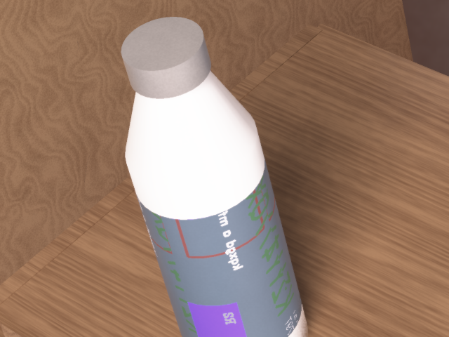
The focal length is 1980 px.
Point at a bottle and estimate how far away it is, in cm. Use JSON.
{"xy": [205, 191], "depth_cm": 71.6}
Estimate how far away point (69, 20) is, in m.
1.32
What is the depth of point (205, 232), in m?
0.73
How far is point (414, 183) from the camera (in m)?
0.85
